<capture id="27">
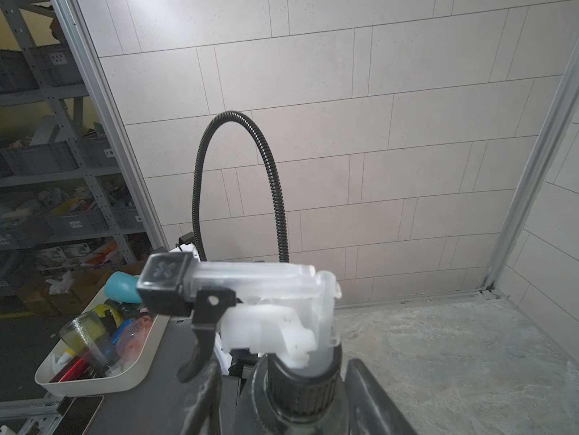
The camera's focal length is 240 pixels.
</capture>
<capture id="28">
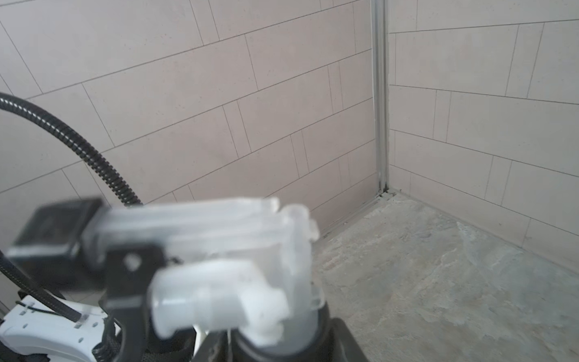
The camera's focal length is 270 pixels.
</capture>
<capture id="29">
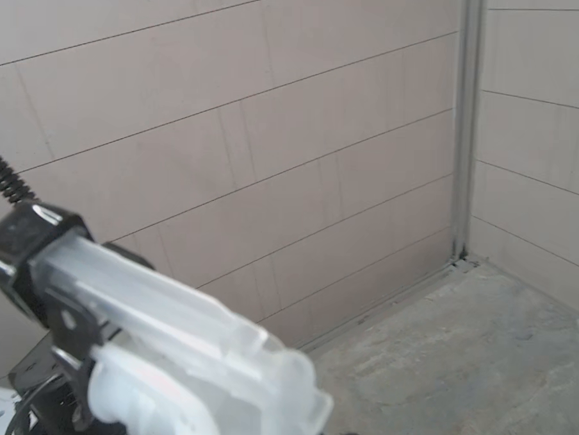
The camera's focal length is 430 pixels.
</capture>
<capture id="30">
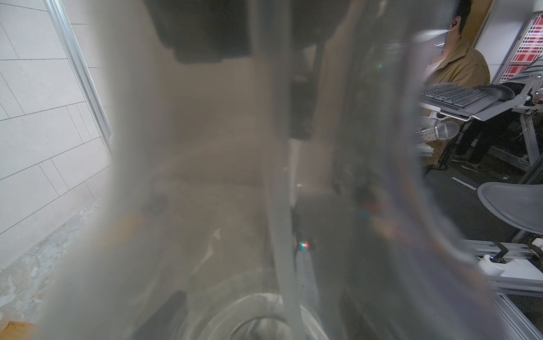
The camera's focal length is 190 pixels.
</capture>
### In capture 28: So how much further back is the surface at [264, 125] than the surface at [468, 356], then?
16.1 centimetres

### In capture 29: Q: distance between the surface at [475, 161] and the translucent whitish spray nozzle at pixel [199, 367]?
88.9 centimetres

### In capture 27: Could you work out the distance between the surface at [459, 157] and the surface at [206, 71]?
64.7 centimetres

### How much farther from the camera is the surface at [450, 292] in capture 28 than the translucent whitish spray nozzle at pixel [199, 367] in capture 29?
53.2 centimetres

